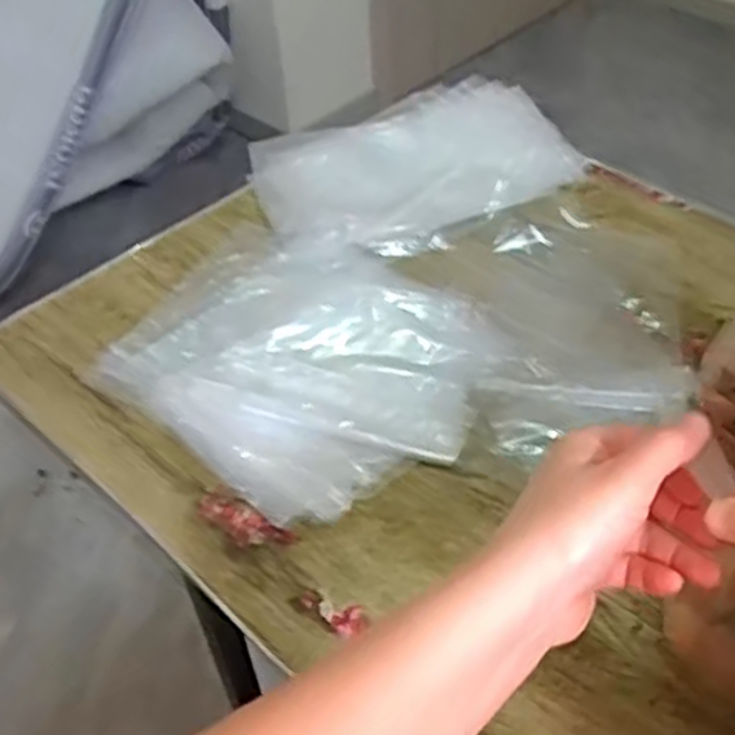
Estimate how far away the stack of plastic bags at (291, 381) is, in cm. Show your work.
Endpoints: (206, 265), (457, 461)
Actual span: about 23.8 cm
Apparent span = sqrt((457 - 206)^2 + (461 - 265)^2) = 318 px
Focal length: about 920 px
Depth = focal length * actual span / apparent span = 920 * 23.8 / 318 = 68.9 cm
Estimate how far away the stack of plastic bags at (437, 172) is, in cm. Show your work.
Endpoints: (265, 215), (553, 123)
Actual span: about 27.4 cm
Apparent span = sqrt((553 - 265)^2 + (215 - 123)^2) = 302 px
Depth = focal length * actual span / apparent span = 920 * 27.4 / 302 = 83.5 cm
